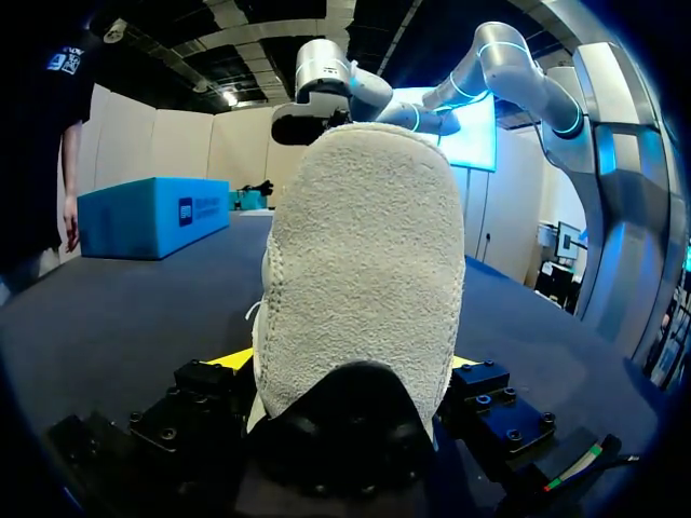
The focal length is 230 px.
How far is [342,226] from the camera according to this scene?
0.069 metres

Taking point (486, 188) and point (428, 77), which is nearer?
point (486, 188)

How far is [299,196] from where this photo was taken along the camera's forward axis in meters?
0.070

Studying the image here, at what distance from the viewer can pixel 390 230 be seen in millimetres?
70

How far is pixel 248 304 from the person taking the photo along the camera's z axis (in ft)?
0.691

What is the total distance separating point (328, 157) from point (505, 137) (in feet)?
9.405

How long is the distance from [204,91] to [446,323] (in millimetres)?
5548

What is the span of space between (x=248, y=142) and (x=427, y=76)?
314.3cm

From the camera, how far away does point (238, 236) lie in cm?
49.7

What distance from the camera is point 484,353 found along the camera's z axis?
0.155 meters

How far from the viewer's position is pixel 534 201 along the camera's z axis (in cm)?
193.1

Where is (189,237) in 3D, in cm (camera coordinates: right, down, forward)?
(-32.3, -5.6, 40.0)

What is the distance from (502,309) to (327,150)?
28.3 cm

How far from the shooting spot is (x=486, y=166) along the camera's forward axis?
4.067ft

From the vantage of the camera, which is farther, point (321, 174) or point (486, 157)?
point (486, 157)

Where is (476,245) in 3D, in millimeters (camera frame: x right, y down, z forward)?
(1432, -205, 2152)

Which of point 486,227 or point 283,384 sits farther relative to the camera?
point 486,227

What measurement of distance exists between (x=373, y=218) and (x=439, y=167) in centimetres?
3.3

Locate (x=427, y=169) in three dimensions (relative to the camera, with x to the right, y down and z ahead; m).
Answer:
(0.029, -0.033, 0.071)

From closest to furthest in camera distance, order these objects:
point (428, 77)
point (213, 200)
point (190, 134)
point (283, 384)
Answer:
point (283, 384)
point (213, 200)
point (190, 134)
point (428, 77)

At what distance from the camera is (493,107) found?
1.057m

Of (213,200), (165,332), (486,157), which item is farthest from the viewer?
(486,157)
